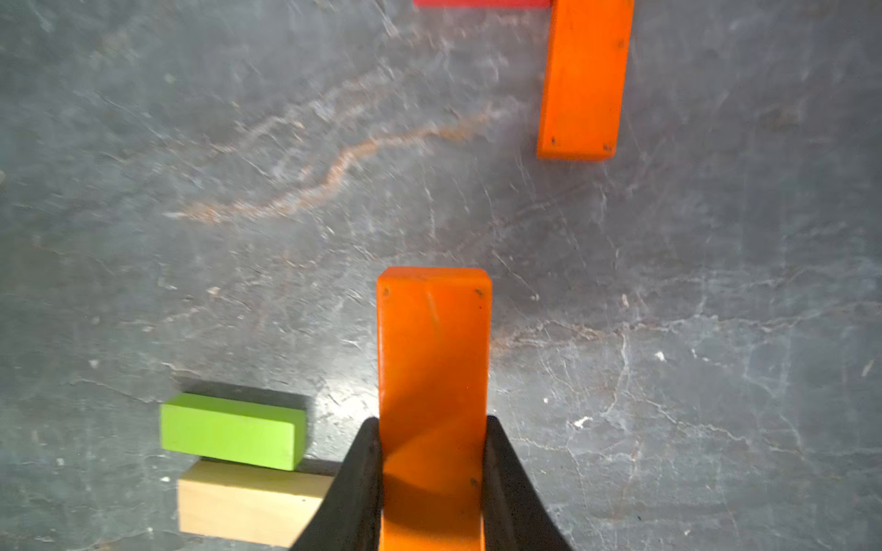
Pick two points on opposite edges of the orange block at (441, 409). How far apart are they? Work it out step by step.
Real size: about 2.7 cm
Endpoints: (379, 409), (485, 409)
Size in pixels = 485 - 379 = 106 px
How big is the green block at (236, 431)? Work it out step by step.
Real size: about 7.9 cm
Endpoints: (160, 419), (304, 442)
Size in pixels = sqrt((304 - 160)^2 + (442 - 419)^2) = 146 px
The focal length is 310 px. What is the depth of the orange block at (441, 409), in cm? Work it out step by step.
Depth = focal length * real size / size in pixels = 310 * 2.7 / 106 = 7.9 cm
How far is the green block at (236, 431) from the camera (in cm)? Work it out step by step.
Depth = focal length * real size / size in pixels = 310 * 7.9 / 146 = 16.8 cm
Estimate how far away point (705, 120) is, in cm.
13.9
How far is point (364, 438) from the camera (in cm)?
8.3
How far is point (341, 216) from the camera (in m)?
0.159
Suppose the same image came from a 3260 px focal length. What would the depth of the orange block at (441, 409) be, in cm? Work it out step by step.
Depth = focal length * real size / size in pixels = 3260 * 2.7 / 106 = 83.0 cm
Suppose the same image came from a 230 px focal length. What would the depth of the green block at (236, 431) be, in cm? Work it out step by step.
Depth = focal length * real size / size in pixels = 230 * 7.9 / 146 = 12.4 cm
